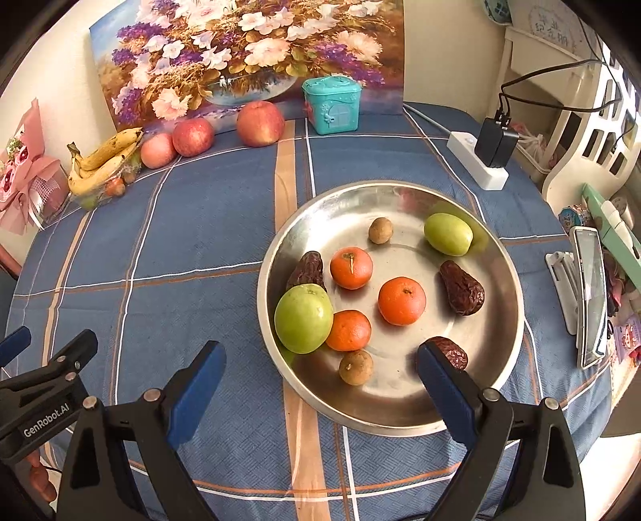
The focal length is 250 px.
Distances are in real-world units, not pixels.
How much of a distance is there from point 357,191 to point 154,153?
0.372m

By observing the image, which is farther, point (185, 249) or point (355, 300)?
point (185, 249)

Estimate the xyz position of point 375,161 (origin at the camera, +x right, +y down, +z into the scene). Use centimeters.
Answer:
(7.5, -15.2, 29.7)

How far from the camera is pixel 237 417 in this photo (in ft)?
0.557

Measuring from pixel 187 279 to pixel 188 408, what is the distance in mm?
200

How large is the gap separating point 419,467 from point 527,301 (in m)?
0.198

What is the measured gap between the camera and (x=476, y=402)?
6.1 centimetres

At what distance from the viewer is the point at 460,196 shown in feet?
0.838

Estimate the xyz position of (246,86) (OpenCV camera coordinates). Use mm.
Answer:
(-129, -335, 327)

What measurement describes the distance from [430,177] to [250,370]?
30.3cm

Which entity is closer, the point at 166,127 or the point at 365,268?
the point at 365,268

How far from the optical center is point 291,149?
327 mm

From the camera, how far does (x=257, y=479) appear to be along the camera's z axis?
0.465ft

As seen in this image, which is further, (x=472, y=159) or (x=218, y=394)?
(x=472, y=159)

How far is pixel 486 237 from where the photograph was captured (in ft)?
0.673

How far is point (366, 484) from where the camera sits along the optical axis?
13.7 centimetres

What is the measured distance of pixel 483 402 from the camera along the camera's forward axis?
0.060 m
